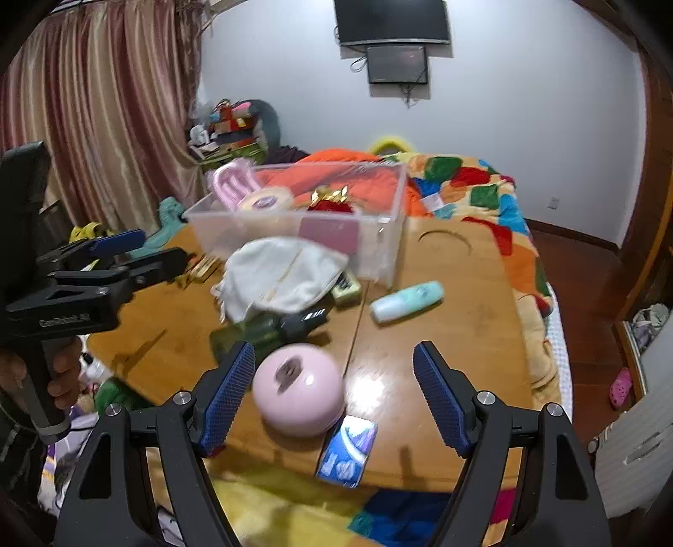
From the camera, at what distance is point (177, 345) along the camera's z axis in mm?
223

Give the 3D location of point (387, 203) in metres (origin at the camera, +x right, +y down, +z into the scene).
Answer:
(0.080, -0.109, 0.355)

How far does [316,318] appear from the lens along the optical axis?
7.95 inches

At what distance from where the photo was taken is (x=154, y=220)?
5.416 feet

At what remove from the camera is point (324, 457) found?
0.142 m

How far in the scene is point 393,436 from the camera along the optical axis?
0.499ft

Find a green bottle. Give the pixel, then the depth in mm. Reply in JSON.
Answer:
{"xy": [256, 330], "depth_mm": 185}

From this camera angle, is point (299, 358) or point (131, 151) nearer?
point (299, 358)

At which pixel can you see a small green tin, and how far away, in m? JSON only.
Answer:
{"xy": [346, 290], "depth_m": 0.234}

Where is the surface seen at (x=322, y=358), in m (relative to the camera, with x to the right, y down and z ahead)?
(-0.006, 0.050, 0.161)

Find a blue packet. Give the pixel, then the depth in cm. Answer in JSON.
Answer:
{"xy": [346, 450], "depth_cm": 14.4}

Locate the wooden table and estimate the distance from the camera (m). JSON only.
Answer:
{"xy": [463, 337], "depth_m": 0.203}

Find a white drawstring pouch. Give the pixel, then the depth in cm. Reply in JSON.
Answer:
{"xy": [281, 273], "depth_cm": 23.7}

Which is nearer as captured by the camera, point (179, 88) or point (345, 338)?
point (345, 338)

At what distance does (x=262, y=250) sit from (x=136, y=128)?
6.599 ft

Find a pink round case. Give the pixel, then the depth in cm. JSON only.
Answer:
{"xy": [298, 389], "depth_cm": 14.3}

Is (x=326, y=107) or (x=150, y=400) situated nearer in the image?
(x=150, y=400)

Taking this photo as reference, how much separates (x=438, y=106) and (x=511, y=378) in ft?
5.865

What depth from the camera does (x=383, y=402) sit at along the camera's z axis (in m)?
0.172

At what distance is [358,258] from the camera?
9.82 inches

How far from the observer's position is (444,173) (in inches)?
33.72

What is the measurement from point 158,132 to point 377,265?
6.810ft

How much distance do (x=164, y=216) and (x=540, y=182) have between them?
2.802m
